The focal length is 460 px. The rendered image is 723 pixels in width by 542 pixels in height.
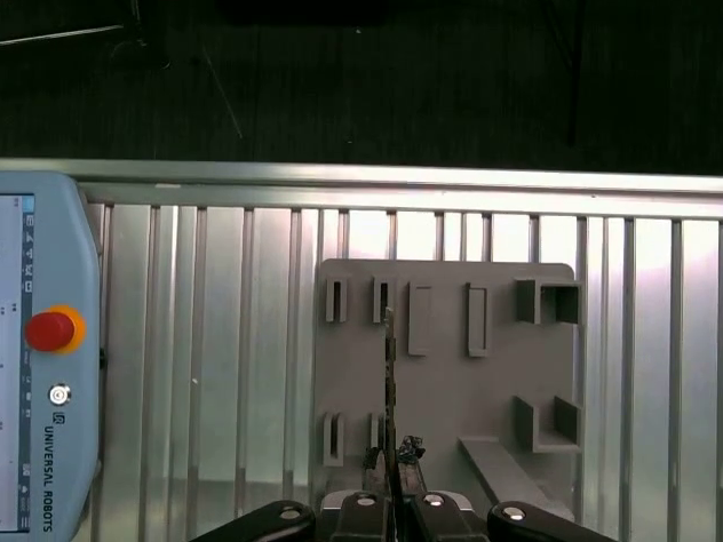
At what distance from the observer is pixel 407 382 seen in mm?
364

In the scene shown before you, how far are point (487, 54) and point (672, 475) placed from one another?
1.062 meters

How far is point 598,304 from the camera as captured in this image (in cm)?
37.2

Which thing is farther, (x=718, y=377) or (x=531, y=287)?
(x=718, y=377)

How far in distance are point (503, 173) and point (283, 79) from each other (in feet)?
3.032

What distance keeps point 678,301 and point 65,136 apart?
132.8 centimetres

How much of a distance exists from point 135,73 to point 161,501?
1.123 m

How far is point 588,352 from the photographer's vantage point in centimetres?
37.1

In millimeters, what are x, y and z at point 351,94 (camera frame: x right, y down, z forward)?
(-24, -444, 1142)

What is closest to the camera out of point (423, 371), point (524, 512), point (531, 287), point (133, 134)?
point (524, 512)

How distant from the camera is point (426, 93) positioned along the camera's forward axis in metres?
1.142

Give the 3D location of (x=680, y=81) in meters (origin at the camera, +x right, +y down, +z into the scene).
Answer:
(0.807, -0.480, 1.145)

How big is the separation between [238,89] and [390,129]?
0.398 meters

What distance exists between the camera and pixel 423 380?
1.195ft

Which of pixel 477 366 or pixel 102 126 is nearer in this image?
pixel 477 366

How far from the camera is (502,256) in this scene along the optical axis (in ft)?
1.226

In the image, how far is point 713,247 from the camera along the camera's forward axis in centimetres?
37.5

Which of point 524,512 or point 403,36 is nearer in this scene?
point 524,512

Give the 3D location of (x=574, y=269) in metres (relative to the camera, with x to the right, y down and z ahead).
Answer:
(0.176, -0.001, 0.374)

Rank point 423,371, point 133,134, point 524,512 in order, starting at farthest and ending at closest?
1. point 133,134
2. point 423,371
3. point 524,512

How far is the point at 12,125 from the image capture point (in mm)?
1148

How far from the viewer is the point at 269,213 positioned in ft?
1.234

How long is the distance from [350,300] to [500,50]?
103.9cm
